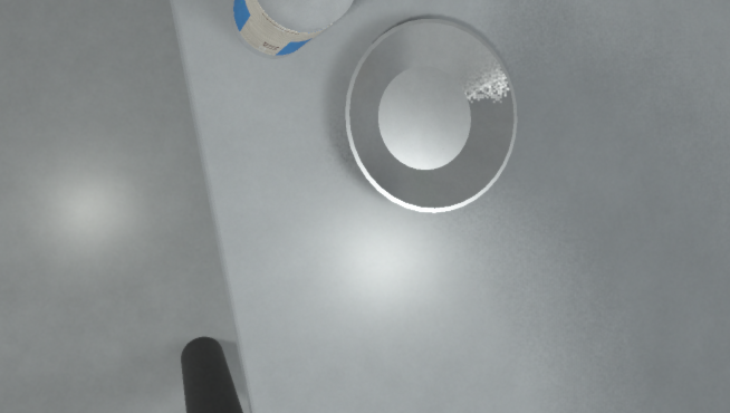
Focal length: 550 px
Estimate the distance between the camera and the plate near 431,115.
About 0.422 m.
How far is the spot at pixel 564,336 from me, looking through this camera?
About 0.489 m.
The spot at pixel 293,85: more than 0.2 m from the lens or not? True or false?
True.
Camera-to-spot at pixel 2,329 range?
About 1.107 m.
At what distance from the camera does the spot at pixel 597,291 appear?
About 0.498 m.
